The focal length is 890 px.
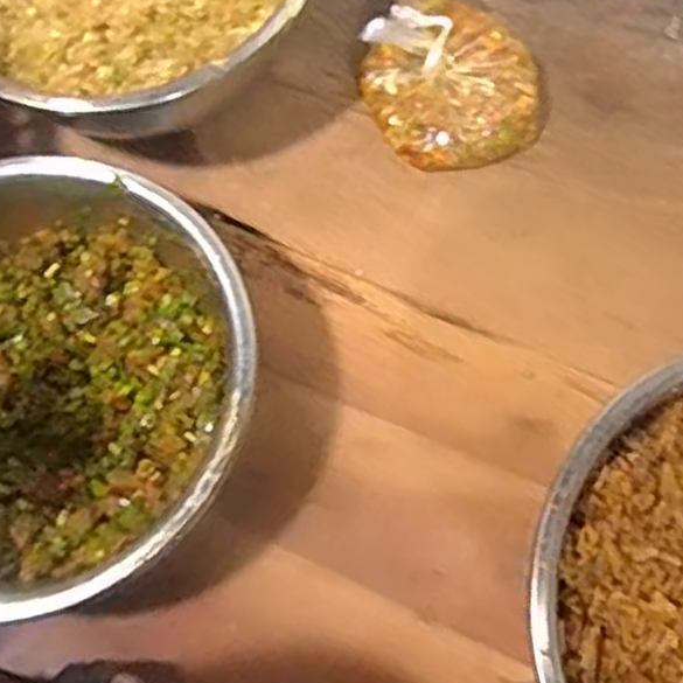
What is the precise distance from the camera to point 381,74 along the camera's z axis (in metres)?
0.61

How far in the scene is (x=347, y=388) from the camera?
59.0 cm

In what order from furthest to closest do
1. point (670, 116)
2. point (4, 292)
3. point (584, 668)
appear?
point (670, 116) > point (4, 292) > point (584, 668)

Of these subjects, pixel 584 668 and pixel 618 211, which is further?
pixel 618 211

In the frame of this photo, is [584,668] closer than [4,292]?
Yes

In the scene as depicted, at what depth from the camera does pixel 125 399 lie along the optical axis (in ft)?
1.79

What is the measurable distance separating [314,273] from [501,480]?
18.1 centimetres

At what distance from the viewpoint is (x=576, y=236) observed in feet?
2.02

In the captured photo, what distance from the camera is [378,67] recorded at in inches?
24.25

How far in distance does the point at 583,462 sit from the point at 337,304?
0.682 feet

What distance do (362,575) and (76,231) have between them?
0.28 metres

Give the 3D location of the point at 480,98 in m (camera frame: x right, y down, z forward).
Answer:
(0.096, -0.168, 0.601)

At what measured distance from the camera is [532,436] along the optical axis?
1.908 feet

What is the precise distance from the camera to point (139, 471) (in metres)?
0.54

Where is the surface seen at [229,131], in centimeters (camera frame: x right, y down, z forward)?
(-8.0, -15.0, 62.2)

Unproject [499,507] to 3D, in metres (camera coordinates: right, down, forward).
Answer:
(0.098, 0.101, 0.575)

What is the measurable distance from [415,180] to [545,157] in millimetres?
97

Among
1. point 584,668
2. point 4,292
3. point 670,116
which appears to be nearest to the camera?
point 584,668

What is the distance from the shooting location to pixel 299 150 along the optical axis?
0.63 m

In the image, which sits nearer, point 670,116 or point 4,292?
point 4,292

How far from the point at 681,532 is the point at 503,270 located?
8.04 inches

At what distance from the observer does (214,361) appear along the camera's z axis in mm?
554

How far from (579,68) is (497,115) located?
0.332ft
